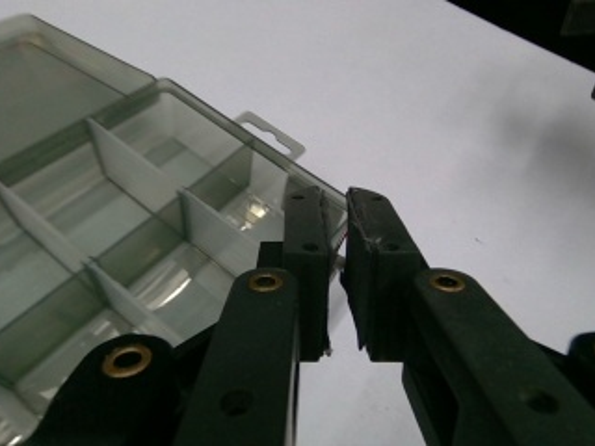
Q: Can you see whether the spot at pixel (465, 56) or the spot at pixel (142, 199) is farther from the camera?
A: The spot at pixel (465, 56), by depth.
Q: Can you see whether the spot at pixel (132, 114) or the spot at pixel (592, 104) is farther from the camera?
A: The spot at pixel (592, 104), by depth.
Q: Give me the depth of the spot at pixel (263, 225). (in cm)
A: That's 22.4 cm.
